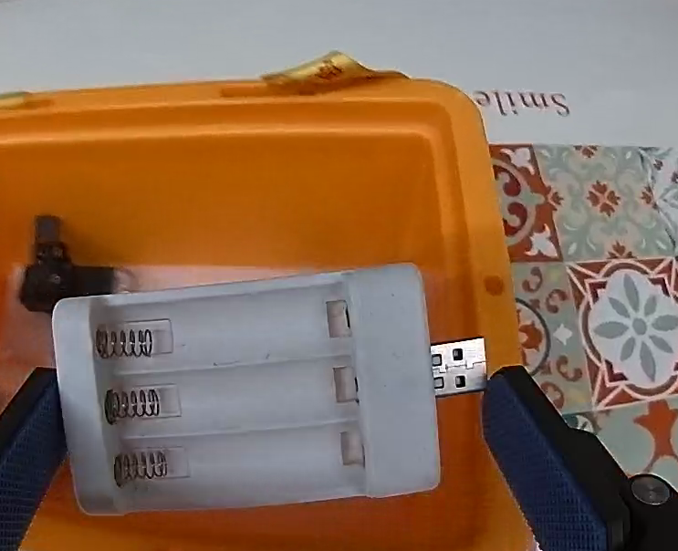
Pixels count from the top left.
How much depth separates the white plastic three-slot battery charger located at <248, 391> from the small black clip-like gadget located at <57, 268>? 7.2in farther.
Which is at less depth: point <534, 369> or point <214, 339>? Going with point <214, 339>.
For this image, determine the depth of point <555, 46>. About 18.1in.
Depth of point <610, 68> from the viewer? That's 17.6in.
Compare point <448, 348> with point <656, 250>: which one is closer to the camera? Should be point <448, 348>.
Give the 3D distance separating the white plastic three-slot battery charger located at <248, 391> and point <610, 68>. Close to 18.8in.
